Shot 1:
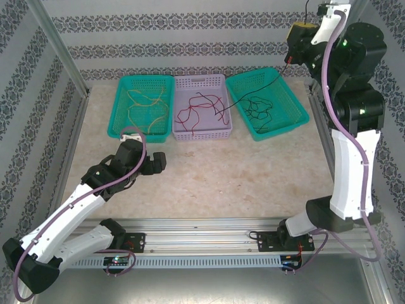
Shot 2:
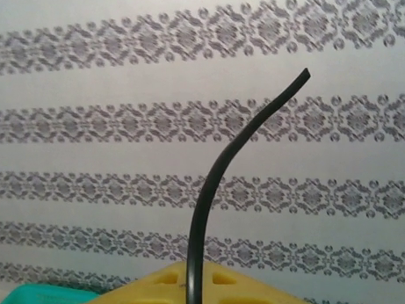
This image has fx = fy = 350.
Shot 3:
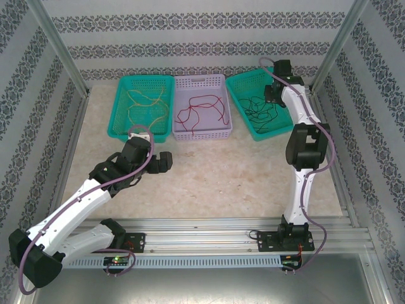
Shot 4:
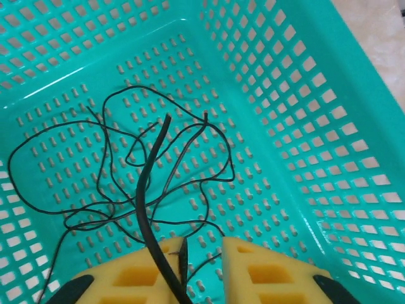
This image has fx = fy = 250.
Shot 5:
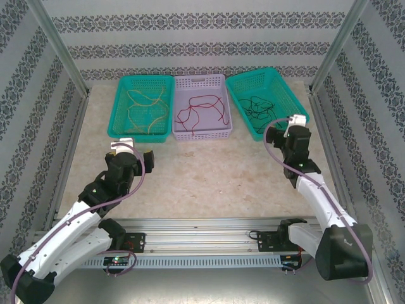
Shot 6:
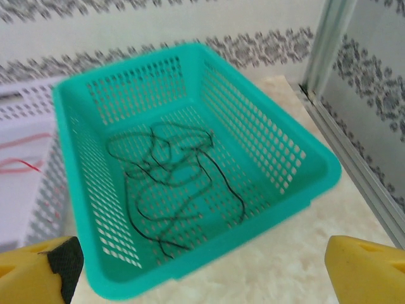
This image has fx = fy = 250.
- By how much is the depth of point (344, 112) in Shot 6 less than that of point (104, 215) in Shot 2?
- 225 mm.
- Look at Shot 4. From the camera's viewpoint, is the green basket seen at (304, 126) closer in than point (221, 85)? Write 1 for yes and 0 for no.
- 1
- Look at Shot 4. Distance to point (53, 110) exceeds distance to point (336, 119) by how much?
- 77 mm.
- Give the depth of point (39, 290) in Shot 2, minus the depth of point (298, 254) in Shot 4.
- 558 mm.
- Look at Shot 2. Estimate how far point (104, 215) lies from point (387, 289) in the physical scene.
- 545 mm.
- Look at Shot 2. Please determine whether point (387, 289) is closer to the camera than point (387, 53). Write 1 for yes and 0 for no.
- 0
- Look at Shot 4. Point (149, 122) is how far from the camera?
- 218 mm.
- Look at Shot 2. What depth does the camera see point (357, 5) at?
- 430 mm.
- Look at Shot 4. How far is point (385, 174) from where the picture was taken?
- 128 mm.
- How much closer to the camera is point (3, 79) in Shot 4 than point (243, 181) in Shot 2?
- 389 mm.
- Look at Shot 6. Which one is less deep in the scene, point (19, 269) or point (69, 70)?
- Point (19, 269).
